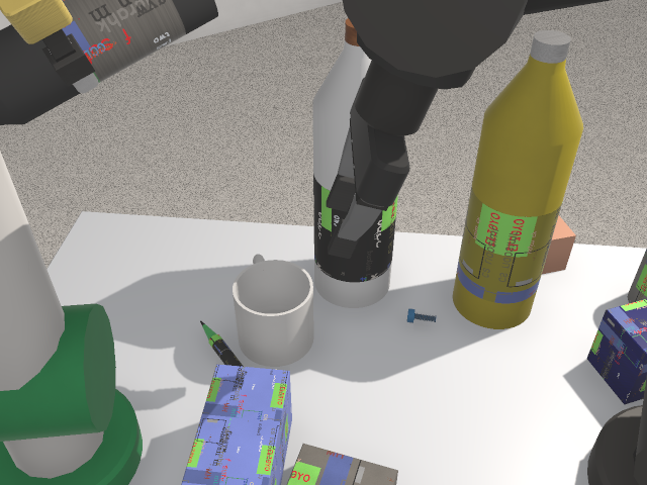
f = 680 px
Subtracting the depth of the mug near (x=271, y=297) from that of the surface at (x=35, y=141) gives 183.2 cm.
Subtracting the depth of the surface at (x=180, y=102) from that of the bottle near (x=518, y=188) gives -218.8 cm.
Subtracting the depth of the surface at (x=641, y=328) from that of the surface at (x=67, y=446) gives -8.9 cm.
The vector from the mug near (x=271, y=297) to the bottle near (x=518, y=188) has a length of 28.5 cm.
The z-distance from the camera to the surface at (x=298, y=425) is 63.8 cm.
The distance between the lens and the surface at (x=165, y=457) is 61.3 cm.
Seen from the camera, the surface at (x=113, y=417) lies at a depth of 60.4 cm.
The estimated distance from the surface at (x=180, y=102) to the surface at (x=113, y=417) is 235.3 cm.
